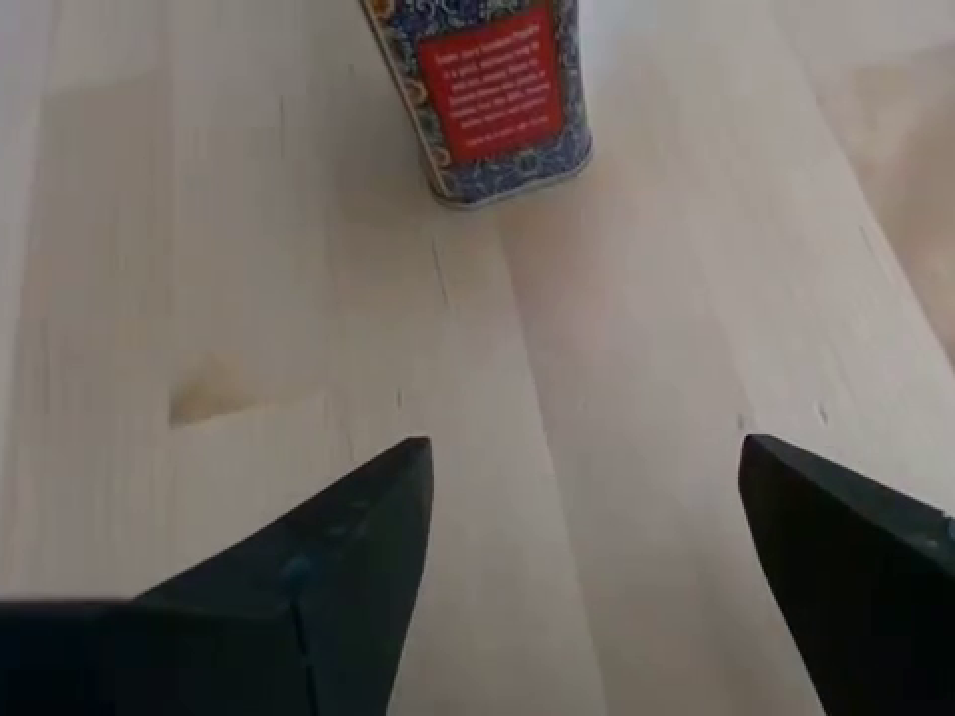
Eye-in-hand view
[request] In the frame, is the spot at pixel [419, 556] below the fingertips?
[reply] yes
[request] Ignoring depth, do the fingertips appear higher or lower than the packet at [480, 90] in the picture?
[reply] lower
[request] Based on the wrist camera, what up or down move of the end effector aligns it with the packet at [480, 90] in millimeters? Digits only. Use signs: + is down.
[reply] -62
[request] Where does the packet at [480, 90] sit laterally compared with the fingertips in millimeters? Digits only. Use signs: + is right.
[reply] -22
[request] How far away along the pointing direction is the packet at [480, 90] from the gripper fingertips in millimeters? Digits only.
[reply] 62
